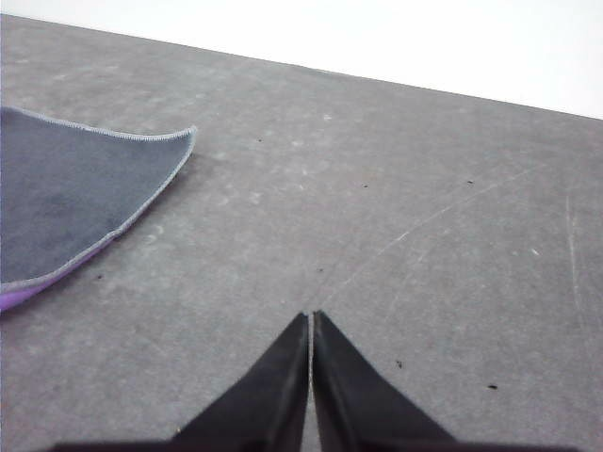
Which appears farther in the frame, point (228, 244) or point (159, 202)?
point (159, 202)

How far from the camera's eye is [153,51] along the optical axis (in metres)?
0.68

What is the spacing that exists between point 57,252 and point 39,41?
0.54 metres

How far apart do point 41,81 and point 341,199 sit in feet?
1.37

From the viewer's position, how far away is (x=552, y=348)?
269 mm

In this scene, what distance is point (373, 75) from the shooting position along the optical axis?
27.11 inches

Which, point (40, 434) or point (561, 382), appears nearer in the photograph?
point (40, 434)

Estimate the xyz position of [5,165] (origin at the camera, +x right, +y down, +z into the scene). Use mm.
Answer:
(-264, -52, 371)

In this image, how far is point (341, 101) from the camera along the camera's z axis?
59.1cm

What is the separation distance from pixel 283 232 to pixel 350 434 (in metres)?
0.27

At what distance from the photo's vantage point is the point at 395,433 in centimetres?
6.8

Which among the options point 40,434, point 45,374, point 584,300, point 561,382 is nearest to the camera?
point 40,434

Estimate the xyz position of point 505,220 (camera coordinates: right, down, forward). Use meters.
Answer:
(0.176, -0.004, 0.385)

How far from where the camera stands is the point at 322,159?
0.44 m

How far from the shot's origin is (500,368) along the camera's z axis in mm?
252

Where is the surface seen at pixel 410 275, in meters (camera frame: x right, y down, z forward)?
(0.073, 0.037, 0.311)

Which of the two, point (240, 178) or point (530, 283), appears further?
point (240, 178)

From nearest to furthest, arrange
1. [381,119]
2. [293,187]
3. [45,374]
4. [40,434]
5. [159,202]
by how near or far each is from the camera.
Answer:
[40,434] → [45,374] → [159,202] → [293,187] → [381,119]

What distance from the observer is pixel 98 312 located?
25.6cm

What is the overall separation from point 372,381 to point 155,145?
0.38m

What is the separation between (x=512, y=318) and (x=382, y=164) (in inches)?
8.48

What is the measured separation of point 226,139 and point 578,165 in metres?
0.40

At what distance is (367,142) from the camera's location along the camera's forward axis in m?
0.49
